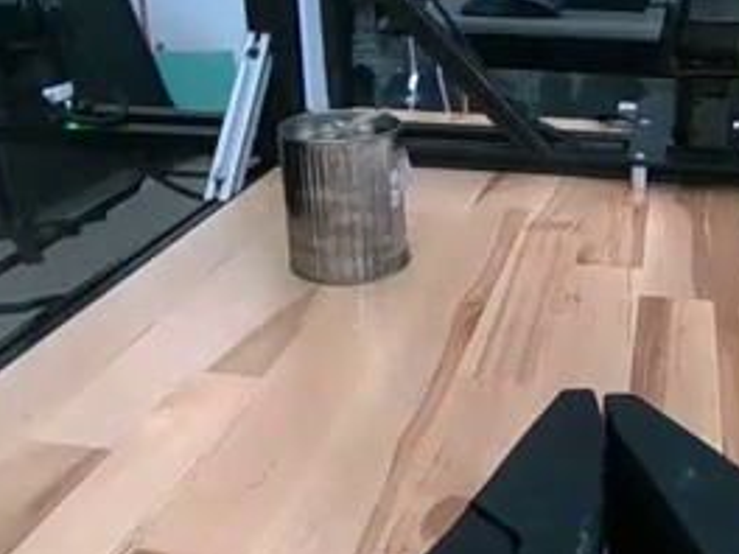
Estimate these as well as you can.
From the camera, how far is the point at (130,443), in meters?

~0.43 meters

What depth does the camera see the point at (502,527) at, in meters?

~0.07 meters

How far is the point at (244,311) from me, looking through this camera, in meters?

~0.55 meters

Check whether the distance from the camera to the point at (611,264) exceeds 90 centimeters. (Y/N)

N

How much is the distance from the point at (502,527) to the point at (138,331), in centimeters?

~48 centimeters

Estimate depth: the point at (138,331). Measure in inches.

~21 inches

